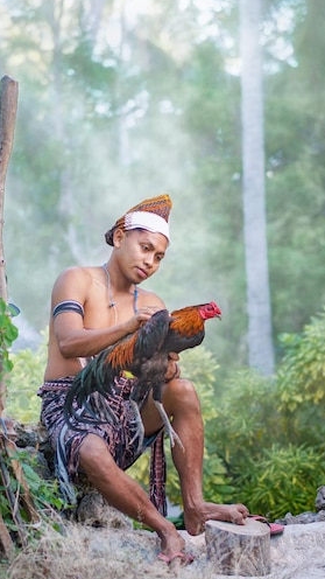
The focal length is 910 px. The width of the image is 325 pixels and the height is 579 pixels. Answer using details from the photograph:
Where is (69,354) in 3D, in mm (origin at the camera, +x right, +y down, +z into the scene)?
(-392, 272, 3806)

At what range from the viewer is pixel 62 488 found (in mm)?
3888

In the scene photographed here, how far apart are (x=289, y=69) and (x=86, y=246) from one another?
15.7ft

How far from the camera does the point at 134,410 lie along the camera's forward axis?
398 cm

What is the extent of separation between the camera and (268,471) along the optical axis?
22.5 ft

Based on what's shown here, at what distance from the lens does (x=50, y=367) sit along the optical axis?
13.3 feet

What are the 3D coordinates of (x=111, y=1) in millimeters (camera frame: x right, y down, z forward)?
(-987, -5519, 17633)

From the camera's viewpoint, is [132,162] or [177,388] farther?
[132,162]

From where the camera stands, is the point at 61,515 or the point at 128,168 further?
the point at 128,168

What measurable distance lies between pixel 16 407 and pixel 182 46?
12155 millimetres

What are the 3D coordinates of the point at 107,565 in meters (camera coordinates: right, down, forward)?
(-0.19, 0.98, 3.20)

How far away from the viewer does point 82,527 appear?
3.84 m

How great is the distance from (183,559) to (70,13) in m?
15.2

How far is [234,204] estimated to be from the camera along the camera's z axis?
636 inches

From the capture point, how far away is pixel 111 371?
368 centimetres

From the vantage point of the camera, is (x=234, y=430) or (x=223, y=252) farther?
(x=223, y=252)

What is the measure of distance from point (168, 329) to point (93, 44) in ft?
47.2

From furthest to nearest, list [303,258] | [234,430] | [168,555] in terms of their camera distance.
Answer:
[303,258] > [234,430] > [168,555]

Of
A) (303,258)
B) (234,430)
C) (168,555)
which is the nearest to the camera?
(168,555)

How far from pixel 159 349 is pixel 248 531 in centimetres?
87

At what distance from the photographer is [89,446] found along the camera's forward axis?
3.71m

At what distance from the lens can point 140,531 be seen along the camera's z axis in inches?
160

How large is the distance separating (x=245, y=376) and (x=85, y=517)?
4.55 m
